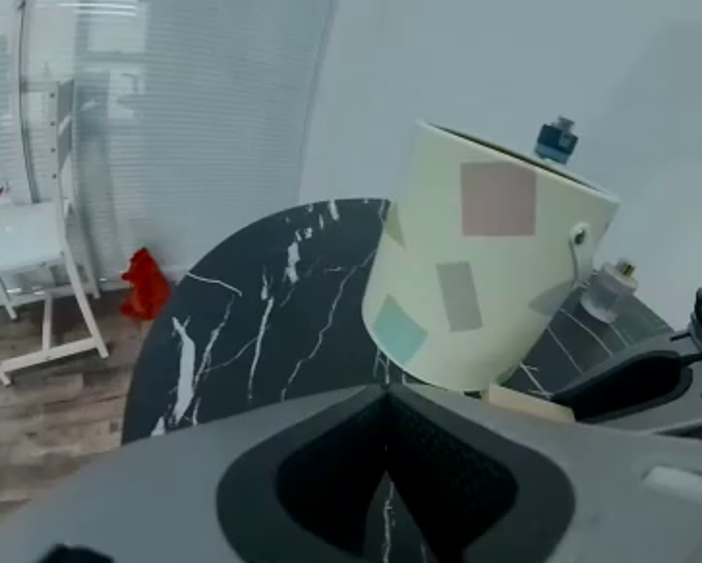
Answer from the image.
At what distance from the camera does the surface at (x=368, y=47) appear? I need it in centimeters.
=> roughly 94.9 centimetres
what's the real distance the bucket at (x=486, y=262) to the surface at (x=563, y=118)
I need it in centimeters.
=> roughly 44.5 centimetres
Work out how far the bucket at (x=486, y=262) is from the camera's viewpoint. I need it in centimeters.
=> roughly 16.7 centimetres
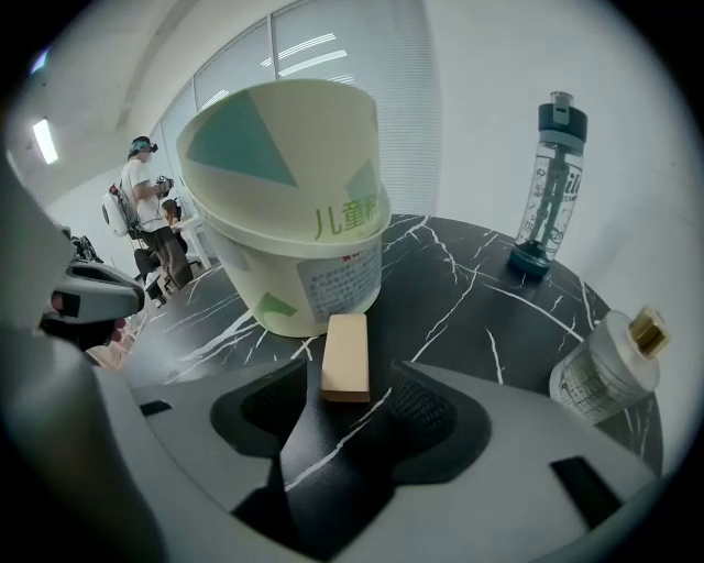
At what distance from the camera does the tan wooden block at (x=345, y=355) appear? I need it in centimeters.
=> roughly 10.6 centimetres
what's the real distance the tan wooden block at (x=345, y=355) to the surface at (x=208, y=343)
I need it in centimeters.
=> roughly 17.4 centimetres
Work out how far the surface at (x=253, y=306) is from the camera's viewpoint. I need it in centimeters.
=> roughly 13.9 centimetres
